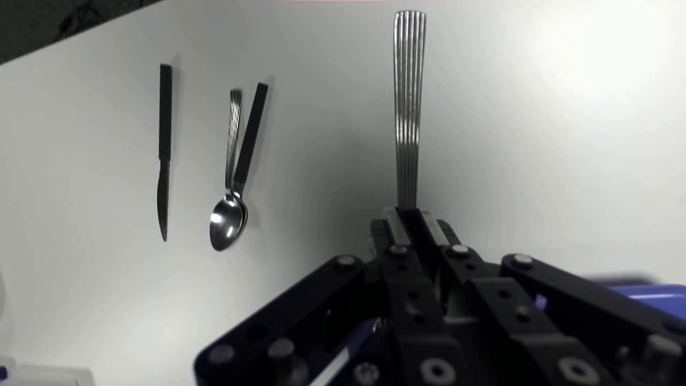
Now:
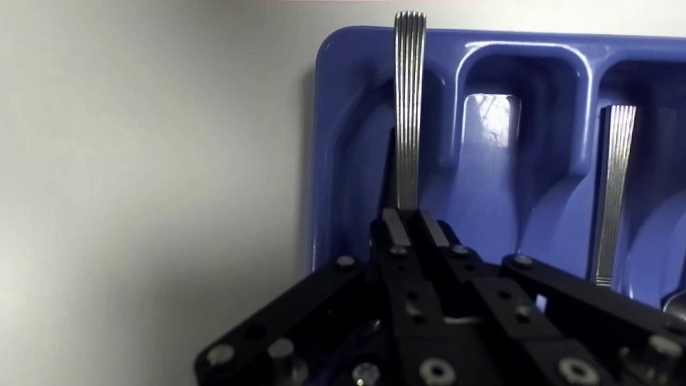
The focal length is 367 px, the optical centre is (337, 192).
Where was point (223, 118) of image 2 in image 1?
hidden
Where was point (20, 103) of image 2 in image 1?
[203, 333]
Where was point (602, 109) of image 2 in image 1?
hidden
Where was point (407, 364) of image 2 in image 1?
on the gripper
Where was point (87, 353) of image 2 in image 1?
out of view
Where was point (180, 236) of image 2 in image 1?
out of view
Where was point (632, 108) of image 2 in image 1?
hidden
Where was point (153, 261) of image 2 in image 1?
out of view
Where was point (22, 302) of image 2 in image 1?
out of view
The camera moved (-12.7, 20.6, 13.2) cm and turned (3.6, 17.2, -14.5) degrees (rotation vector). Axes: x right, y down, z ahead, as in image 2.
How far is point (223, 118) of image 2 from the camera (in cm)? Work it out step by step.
In image 1: hidden, so can't triangulate
Depth: about 24.7 cm
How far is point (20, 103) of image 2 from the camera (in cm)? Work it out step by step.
In image 1: (203, 333)
Lens distortion: small
Corrected for the turn = (203, 333) rotated by (-3.6, -17.2, 14.5) degrees = (8, 328)
Disparity in y = 328 - 103 = 225 px
Pixels from centre = 328 - 192 = 136 px
Depth = (focal length * move down - pixels from centre * move ahead) / disparity = (367 * 20.6 - 136 * 13.2) / 225 = (7560.2 - 1795.2) / 225 = 5765 / 225 = 25.6 cm
